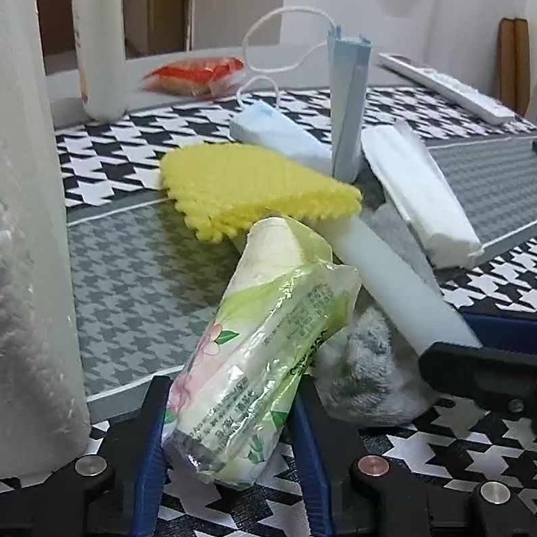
grip width for the green tissue pack	1 inch
the green tissue pack range from camera	4 inches
